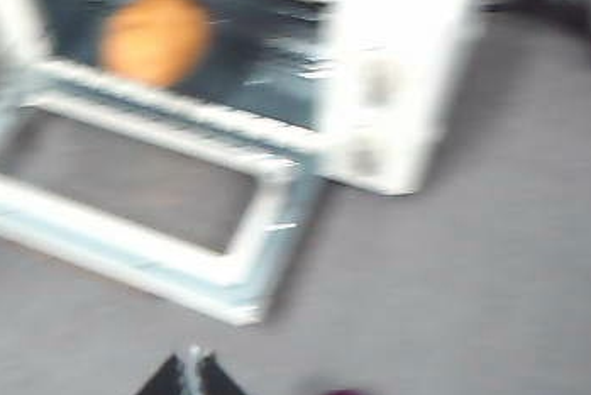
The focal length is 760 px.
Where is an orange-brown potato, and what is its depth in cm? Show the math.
Location: (154, 41)
Edge pixels: (107, 21), (205, 49)
Size in the image = √((205 - 107)² + (49 - 21)²) = 102 px
True size ≈ 7.8 cm
Depth = focal length × true size / size in the image = 760 × 7.8 / 102 = 58.1 cm
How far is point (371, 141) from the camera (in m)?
0.56
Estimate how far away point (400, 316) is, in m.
0.57
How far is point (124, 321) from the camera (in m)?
0.58
